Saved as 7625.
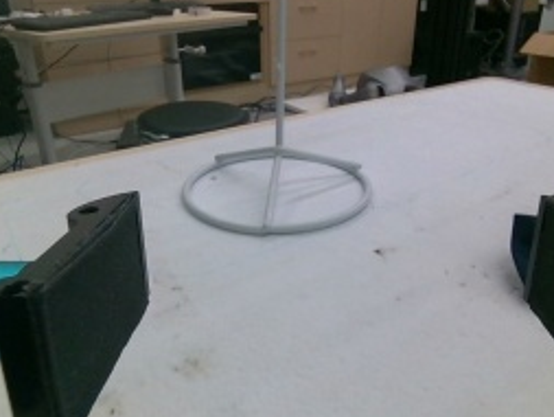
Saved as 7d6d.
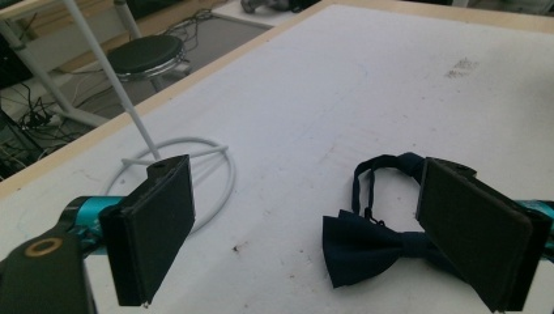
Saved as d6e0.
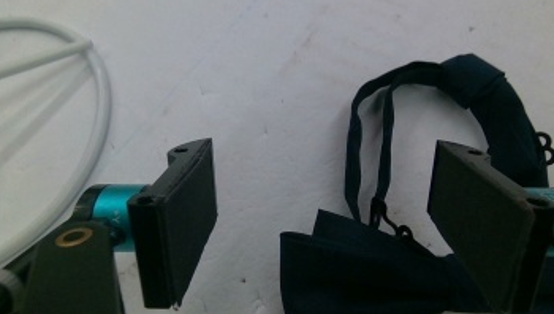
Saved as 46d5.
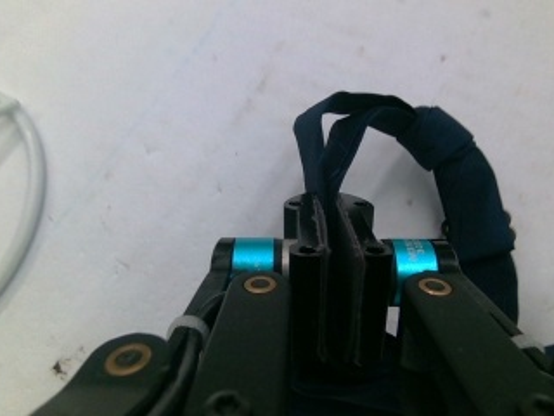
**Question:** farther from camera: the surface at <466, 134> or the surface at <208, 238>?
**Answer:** The more distant is the surface at <208, 238>.

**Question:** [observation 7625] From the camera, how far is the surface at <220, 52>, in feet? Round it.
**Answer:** Looks like 9 feet.

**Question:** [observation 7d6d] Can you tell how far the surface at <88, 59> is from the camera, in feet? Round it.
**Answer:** It's 7 feet away.

